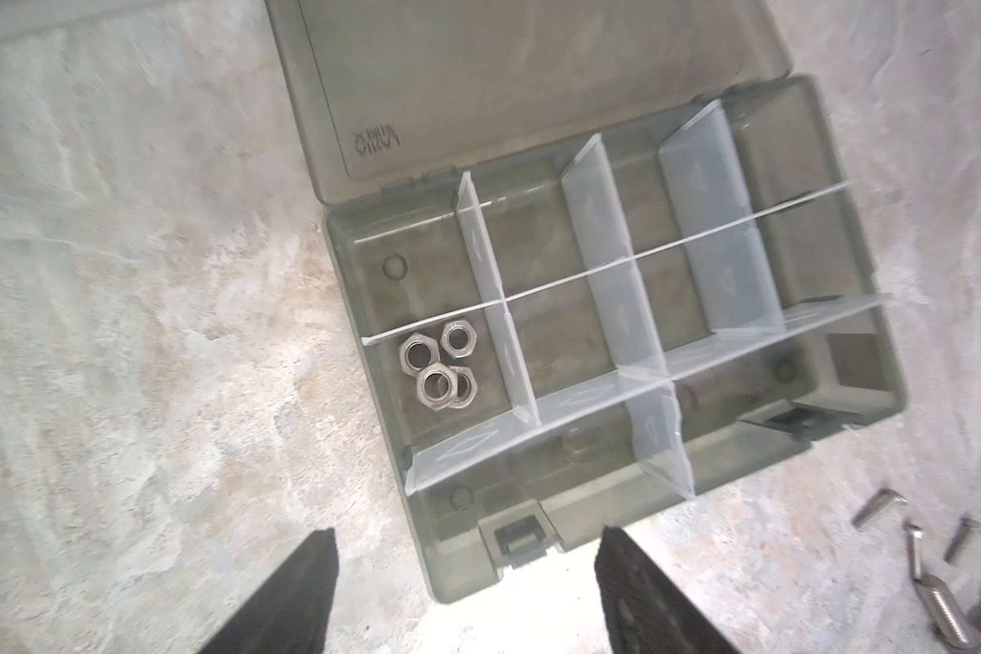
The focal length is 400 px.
Operator: Q: lateral offset of the thin pin-like screw at (887, 497) from the end effector's fingertips.
Robot: Right by 305 mm
Operator: fingertips—the silver nut at (457, 339) distance?
Robot: 159 mm
Operator: How far should the end effector advance along its axis to be level with the thin pin-like screw at (887, 497)?
Robot: 137 mm
